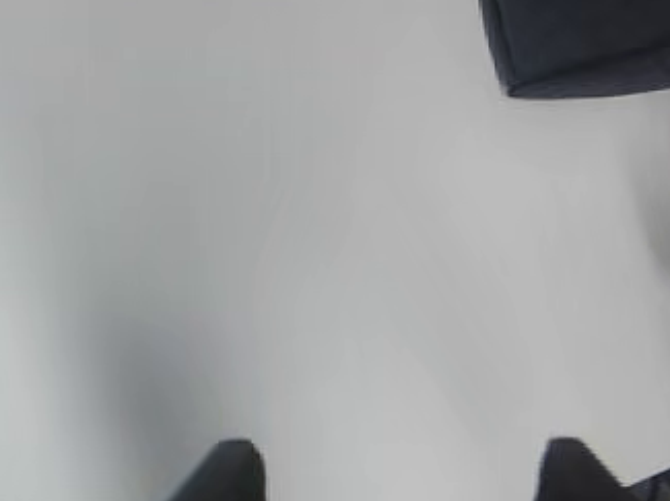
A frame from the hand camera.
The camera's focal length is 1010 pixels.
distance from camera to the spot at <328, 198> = 15.9 in
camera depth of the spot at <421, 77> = 16.0 in
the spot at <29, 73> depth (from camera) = 15.0 in
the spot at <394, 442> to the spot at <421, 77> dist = 5.8 in
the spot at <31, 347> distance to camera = 15.2 in
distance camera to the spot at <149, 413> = 15.6 in
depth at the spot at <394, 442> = 16.2 in
